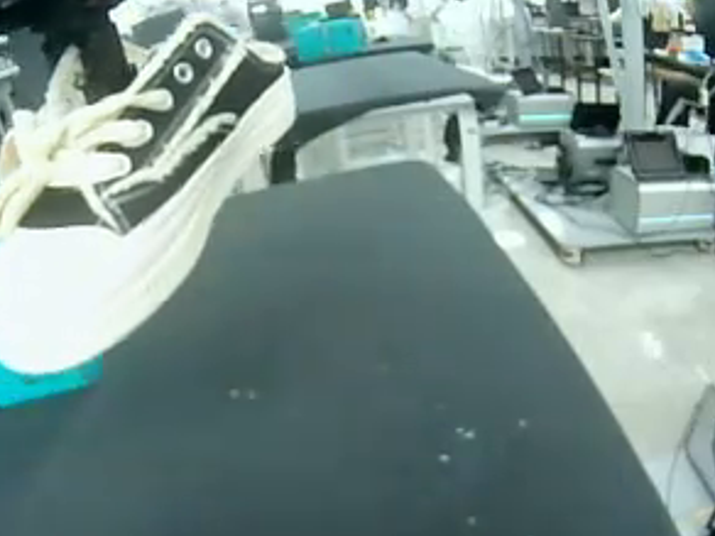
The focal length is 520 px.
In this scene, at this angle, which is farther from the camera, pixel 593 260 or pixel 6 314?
pixel 593 260

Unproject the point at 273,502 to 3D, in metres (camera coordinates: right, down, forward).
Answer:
(-0.051, 0.143, 0.291)

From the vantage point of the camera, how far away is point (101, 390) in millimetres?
422

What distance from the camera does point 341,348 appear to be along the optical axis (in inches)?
16.41

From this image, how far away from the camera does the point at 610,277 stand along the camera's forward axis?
1737 millimetres

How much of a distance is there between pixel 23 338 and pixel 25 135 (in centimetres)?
9.6

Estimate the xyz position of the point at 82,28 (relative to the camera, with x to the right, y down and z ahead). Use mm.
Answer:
(-132, -132, 218)

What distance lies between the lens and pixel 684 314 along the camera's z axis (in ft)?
4.940

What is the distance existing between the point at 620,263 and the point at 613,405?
779 millimetres

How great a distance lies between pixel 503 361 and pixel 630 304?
4.810ft

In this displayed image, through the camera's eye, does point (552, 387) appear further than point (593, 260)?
No

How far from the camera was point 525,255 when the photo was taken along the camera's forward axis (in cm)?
194.1

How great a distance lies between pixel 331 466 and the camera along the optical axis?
312 mm

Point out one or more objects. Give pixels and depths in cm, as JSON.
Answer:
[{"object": "lifted shoe", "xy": [128, 162], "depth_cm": 20.9}]

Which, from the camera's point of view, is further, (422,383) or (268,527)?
(422,383)

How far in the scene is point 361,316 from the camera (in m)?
0.453

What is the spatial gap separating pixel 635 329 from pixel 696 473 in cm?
65.0

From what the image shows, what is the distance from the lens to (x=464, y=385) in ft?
1.170
